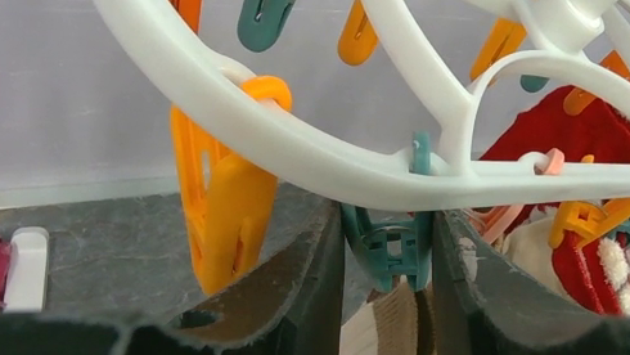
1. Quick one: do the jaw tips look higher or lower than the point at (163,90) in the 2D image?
lower
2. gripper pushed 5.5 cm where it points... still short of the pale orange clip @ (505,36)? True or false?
true
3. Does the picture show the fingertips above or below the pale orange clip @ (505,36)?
below
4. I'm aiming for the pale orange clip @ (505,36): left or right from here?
right
